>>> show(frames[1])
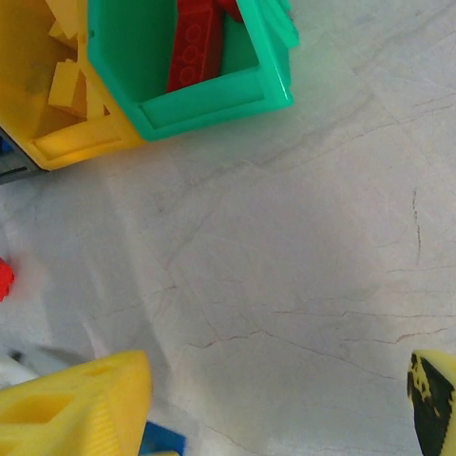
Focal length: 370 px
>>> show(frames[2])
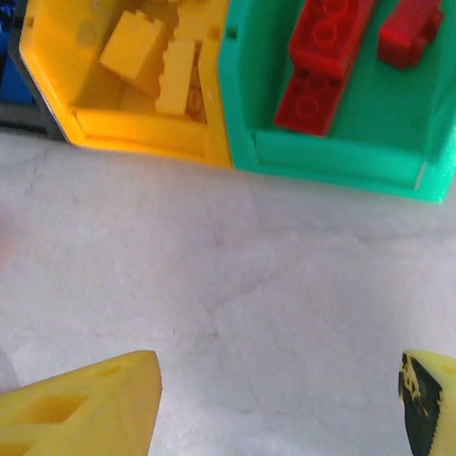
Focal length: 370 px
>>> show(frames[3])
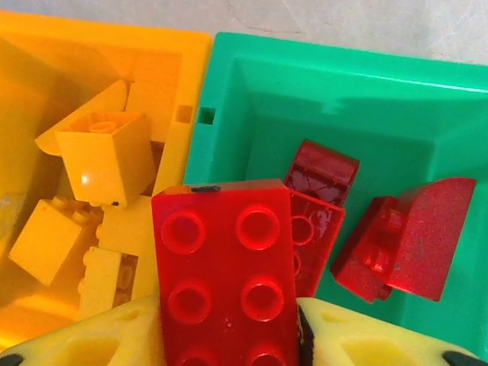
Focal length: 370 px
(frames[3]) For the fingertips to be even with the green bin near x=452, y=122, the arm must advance eight centimetres.
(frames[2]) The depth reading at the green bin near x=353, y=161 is twenty centimetres.
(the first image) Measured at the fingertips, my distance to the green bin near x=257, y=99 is nineteen centimetres.
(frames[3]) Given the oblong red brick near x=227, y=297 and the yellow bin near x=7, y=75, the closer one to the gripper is the oblong red brick.
